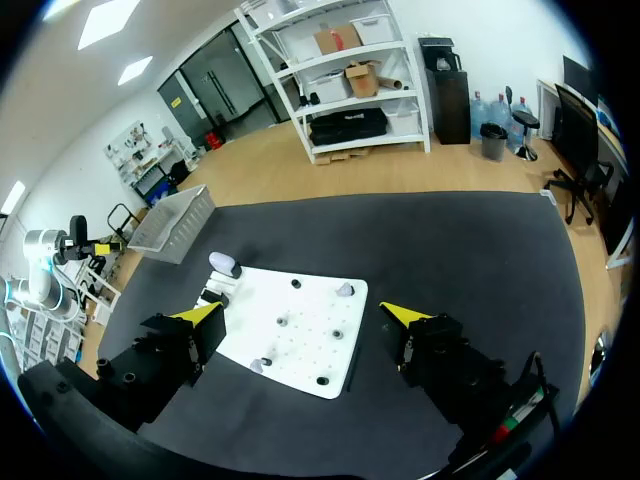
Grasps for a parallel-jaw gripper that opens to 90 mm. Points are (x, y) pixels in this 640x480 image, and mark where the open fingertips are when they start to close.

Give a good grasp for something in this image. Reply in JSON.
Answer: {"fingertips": [[221, 278], [234, 257]]}

